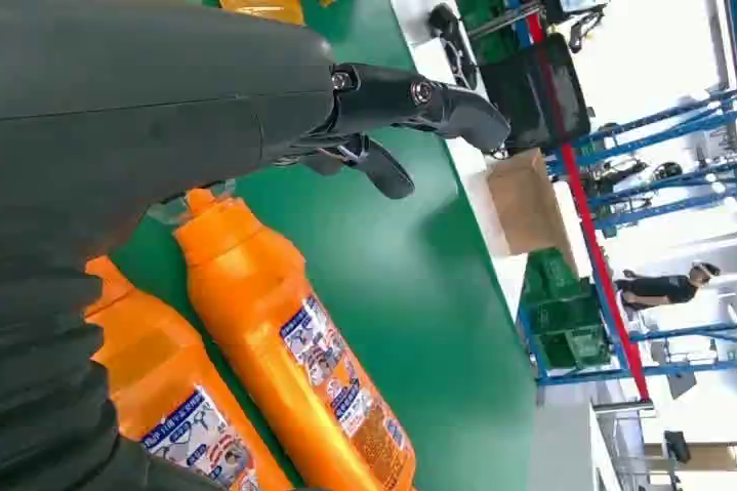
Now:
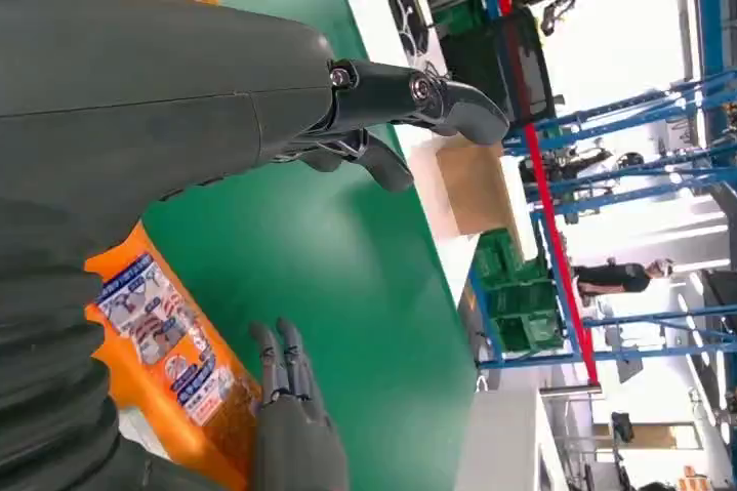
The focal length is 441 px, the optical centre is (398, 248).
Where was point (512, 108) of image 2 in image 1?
[545, 126]
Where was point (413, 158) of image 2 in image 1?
[470, 187]
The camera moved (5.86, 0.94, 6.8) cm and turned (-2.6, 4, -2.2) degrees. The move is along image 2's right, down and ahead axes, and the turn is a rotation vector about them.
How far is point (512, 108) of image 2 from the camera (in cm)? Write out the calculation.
Match in image 1: (545, 126)
Lens distortion: small
Without the rotation = (545, 126) rotated by (2.6, -4, 2.2) degrees = (518, 112)
Shift in x = 518 - 512 = 6 px, too small to triangulate
Depth by eye ≈ 203.5 cm
